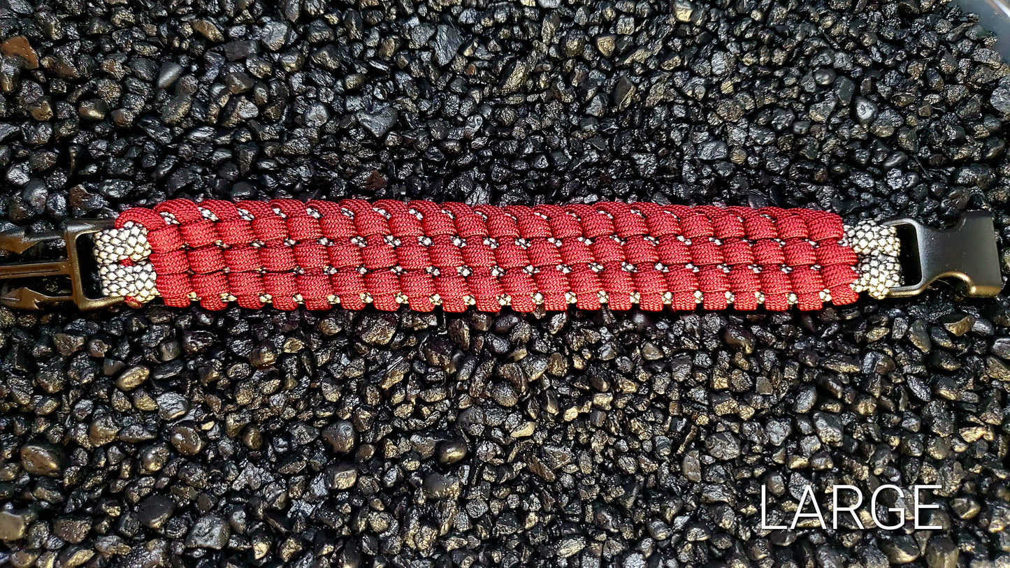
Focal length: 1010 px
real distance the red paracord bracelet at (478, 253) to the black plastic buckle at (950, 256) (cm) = 12.0
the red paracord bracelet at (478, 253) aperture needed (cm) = 2.6
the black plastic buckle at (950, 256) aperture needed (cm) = 2.1
